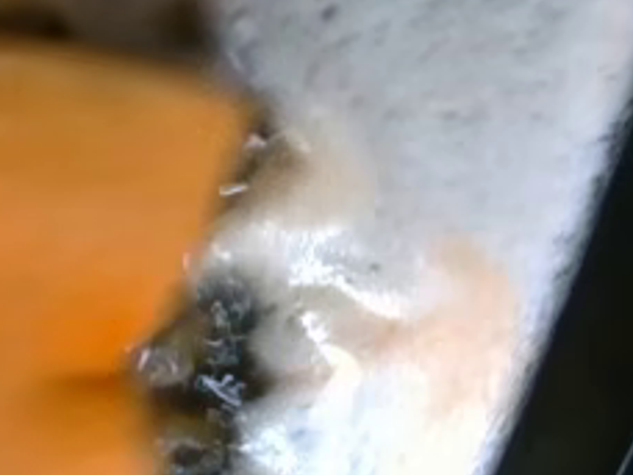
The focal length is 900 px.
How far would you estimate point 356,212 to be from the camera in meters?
0.17

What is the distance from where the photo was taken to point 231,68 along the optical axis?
0.15 m

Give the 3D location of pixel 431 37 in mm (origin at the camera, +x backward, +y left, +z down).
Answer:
(-160, -19, -34)

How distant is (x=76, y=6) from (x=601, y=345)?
4.59 inches

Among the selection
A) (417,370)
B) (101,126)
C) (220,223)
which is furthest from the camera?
(417,370)

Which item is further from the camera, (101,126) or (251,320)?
(251,320)

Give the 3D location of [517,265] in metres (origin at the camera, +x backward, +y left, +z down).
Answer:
(-0.182, -0.038, 0.006)

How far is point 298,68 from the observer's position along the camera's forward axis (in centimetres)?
15.7

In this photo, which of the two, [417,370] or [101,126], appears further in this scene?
[417,370]

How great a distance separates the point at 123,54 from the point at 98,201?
0.99 inches

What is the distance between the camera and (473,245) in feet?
0.58

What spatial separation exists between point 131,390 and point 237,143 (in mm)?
50

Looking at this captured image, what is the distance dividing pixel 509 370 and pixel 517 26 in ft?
0.23

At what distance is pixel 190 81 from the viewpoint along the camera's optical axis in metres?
0.15

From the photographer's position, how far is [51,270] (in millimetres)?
149

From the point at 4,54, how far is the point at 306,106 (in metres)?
0.05

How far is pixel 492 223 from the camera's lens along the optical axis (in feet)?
0.58

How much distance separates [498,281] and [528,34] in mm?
48

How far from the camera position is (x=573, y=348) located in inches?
7.31

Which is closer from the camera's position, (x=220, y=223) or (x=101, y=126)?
(x=101, y=126)

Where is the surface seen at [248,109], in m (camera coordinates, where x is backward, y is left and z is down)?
(-0.157, 0.012, -0.022)

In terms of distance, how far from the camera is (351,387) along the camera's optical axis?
185 millimetres

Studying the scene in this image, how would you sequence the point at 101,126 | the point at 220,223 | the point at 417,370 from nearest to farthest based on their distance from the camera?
1. the point at 101,126
2. the point at 220,223
3. the point at 417,370
